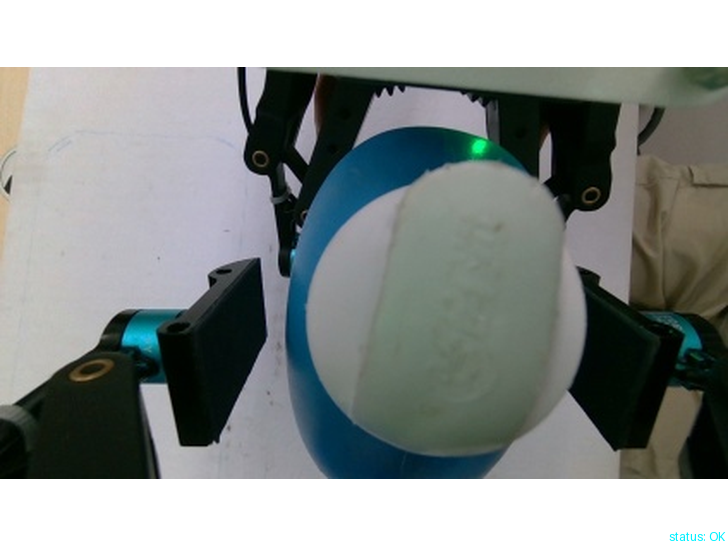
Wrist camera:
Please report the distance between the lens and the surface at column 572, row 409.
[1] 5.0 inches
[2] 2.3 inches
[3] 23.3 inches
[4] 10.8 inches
[4]
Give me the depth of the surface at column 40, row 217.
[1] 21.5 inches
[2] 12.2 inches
[2]
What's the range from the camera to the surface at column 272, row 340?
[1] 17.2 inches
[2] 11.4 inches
[2]
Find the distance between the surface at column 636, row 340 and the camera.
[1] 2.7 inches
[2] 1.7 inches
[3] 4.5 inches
[1]
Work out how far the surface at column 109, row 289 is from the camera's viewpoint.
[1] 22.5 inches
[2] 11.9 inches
[2]
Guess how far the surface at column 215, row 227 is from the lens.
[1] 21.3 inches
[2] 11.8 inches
[2]
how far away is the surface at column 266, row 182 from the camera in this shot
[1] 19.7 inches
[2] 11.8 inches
[2]
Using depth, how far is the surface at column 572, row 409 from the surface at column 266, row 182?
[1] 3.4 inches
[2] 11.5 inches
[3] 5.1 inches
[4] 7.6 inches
[2]
